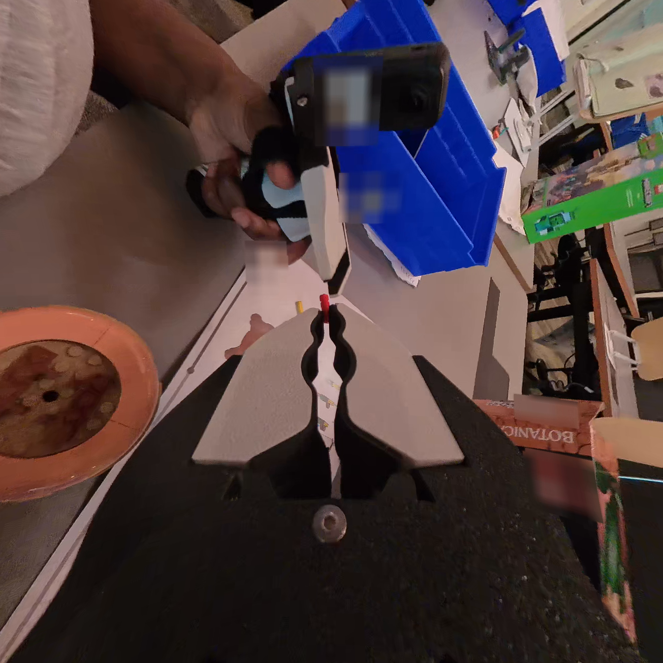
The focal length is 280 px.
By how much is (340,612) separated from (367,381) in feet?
0.169

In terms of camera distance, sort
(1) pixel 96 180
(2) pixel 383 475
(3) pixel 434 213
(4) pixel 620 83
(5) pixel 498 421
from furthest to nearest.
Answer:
1. (4) pixel 620 83
2. (3) pixel 434 213
3. (5) pixel 498 421
4. (1) pixel 96 180
5. (2) pixel 383 475

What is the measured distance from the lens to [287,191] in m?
0.157

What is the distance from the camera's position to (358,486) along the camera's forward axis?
28.4cm

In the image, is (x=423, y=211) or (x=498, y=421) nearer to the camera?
(x=498, y=421)

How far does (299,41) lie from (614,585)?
58.5 cm

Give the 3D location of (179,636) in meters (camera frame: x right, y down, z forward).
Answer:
(-0.021, 0.042, 0.038)

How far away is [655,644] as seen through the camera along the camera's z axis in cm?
20.1

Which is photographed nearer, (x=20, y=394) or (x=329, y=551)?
(x=329, y=551)

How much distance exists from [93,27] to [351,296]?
282 millimetres

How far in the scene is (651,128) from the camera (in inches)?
157.65

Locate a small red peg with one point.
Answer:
[324, 305]

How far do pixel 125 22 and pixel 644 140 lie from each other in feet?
3.368

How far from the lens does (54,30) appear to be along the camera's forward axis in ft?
0.412

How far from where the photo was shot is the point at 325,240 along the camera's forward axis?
0.140m

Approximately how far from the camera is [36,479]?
0.362 ft

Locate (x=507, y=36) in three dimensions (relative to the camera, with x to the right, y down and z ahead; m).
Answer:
(0.637, -1.067, 1.004)

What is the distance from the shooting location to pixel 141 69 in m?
0.190
